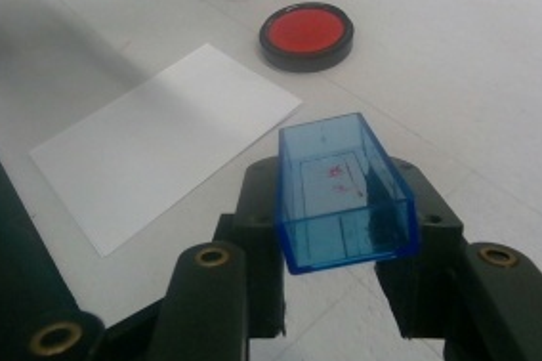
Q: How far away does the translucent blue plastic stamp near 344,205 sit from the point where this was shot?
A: About 3.0 inches from the camera.
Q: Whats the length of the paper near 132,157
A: I'd put the paper near 132,157 at 5.8 inches.
